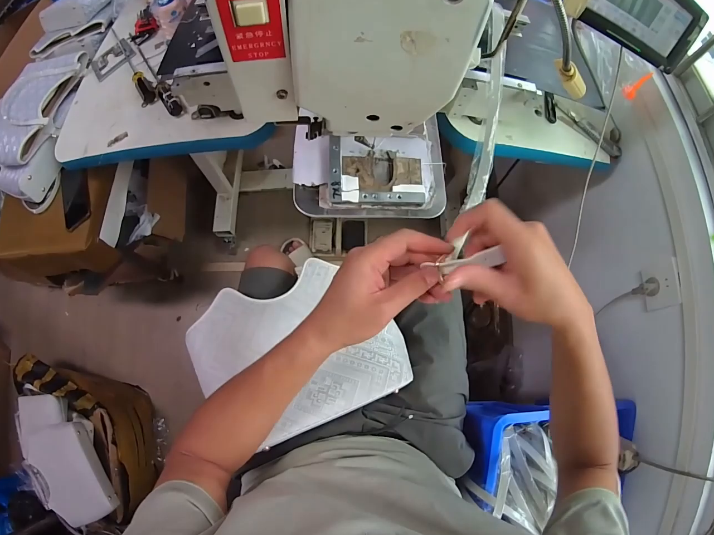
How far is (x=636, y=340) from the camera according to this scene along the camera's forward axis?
49.5 centimetres

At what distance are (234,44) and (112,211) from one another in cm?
65.4

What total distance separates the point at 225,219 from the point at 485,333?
97.0 centimetres

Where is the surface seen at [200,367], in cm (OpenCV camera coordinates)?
(-23.5, 14.9, 46.6)

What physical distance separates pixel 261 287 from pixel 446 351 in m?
0.330

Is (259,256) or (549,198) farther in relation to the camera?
(549,198)

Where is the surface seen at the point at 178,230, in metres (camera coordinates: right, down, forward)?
(-0.574, -0.120, 1.005)

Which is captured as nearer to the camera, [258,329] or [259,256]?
[258,329]

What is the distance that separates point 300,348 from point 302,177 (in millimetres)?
178

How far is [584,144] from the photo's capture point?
55.9cm

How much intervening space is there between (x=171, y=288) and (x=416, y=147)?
102.3 cm

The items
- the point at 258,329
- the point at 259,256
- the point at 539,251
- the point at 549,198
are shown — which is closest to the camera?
the point at 539,251

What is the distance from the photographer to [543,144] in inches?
21.57

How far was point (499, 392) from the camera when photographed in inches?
38.96

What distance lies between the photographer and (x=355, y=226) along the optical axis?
1.218 metres

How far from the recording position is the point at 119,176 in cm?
62.9

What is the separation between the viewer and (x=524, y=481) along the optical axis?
0.460 metres

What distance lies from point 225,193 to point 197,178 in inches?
4.26

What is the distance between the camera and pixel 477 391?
100.5cm

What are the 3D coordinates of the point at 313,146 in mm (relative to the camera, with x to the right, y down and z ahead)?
(-49, -135, 369)

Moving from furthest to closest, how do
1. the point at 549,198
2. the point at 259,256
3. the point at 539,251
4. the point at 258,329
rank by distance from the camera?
the point at 549,198
the point at 259,256
the point at 258,329
the point at 539,251

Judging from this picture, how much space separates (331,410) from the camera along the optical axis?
444 millimetres
